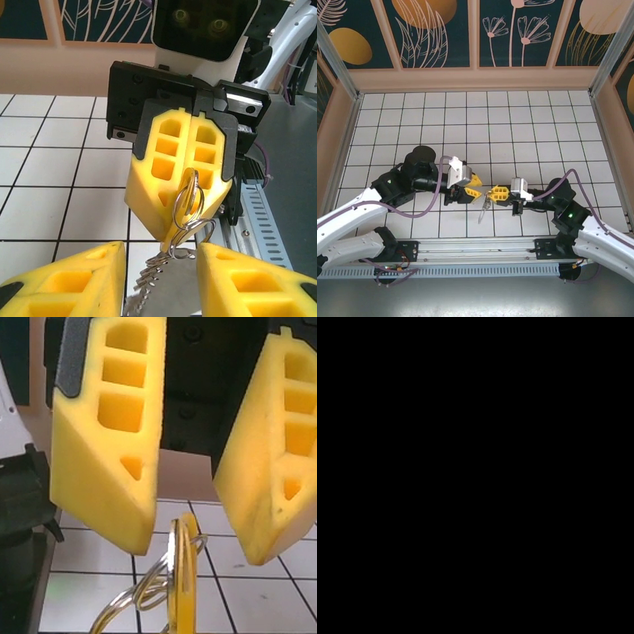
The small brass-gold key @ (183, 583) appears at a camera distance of 75mm.
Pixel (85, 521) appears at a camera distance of 111mm.
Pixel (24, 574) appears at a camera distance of 454mm.
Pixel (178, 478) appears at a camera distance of 768mm.
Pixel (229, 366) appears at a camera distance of 158mm.
